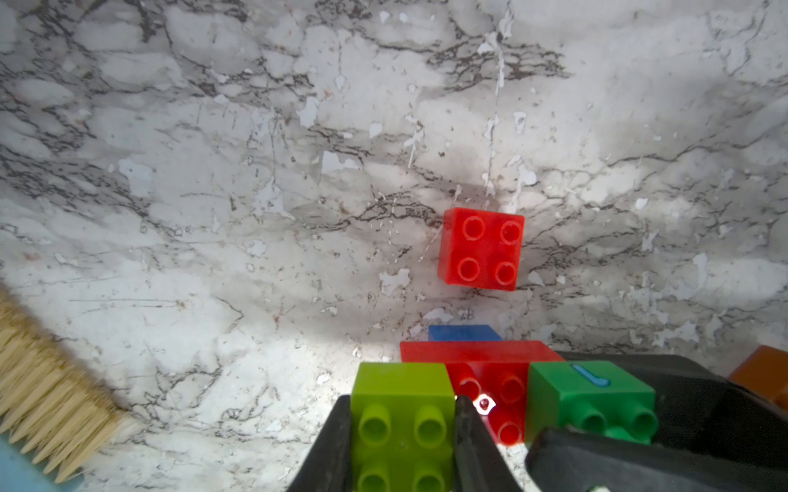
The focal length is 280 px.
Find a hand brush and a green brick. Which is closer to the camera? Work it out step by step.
Hand brush: at (72, 417), depth ≈ 12.3 cm
Green brick: at (403, 395), depth ≈ 7.6 cm
Compare the depths: 7.6 < 12.3
Closer: green brick
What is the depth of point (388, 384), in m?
0.080
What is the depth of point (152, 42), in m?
0.118
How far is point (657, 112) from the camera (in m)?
0.137
